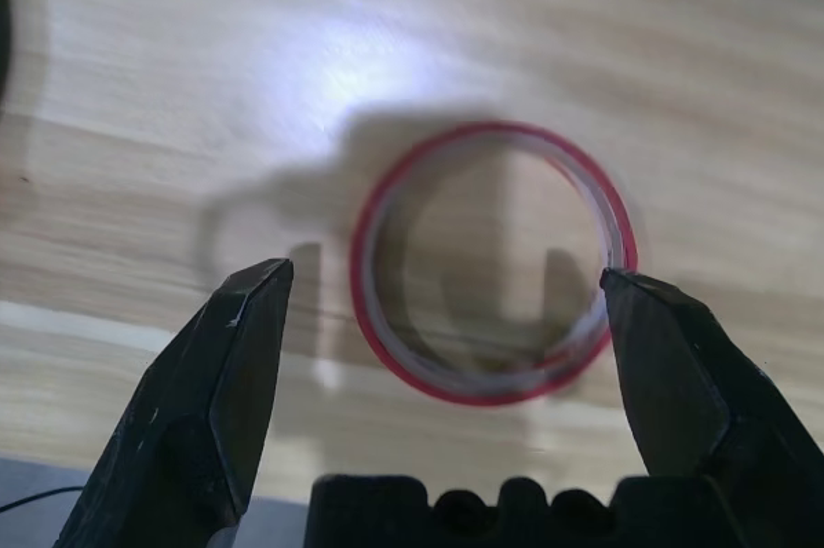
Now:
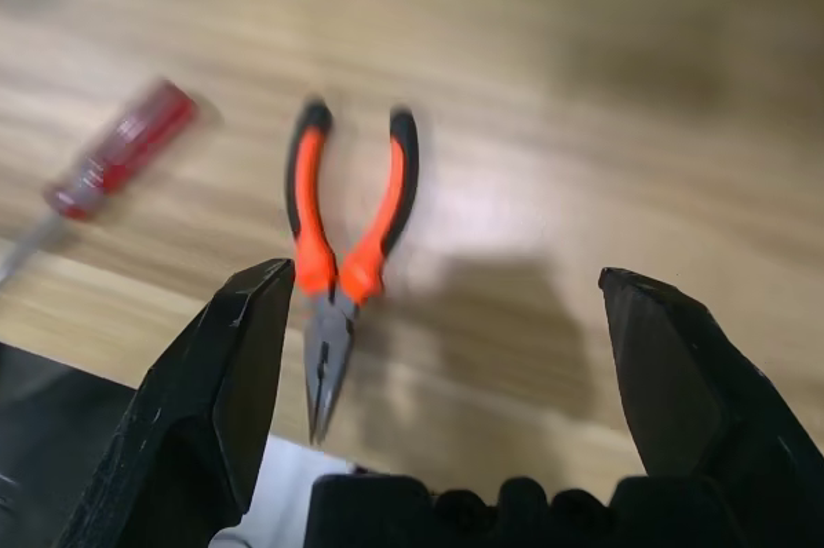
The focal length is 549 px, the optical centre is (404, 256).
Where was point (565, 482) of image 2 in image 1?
[307, 440]
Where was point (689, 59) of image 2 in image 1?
out of view
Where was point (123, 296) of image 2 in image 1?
out of view
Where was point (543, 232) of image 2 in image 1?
[235, 81]
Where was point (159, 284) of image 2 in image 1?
out of view
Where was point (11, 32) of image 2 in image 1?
out of view
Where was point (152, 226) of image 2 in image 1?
out of view
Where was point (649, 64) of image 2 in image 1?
out of view
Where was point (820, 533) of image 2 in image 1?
on the gripper
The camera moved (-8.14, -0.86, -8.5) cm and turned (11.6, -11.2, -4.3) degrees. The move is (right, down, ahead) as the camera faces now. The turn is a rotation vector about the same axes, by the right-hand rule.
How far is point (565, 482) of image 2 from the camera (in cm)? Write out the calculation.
In image 1: (307, 440)
Lens distortion: small
Corrected for the turn = (307, 440) rotated by (-11.6, 11.2, 4.3) degrees = (393, 565)
Disparity in x = 393 - 565 = -172 px
Pixels from centre = 393 - 404 = -11 px
Depth = (focal length * move right - pixels from centre * move ahead) / disparity = (549 * (-8.14) - (-11) * (-8.5)) / (-172) = (-4468.86 - 93.5) / (-172) = -4562.36 / (-172) = 26.5 cm
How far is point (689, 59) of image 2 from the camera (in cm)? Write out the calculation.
In image 1: out of view, so can't triangulate
Depth ≈ 25.3 cm
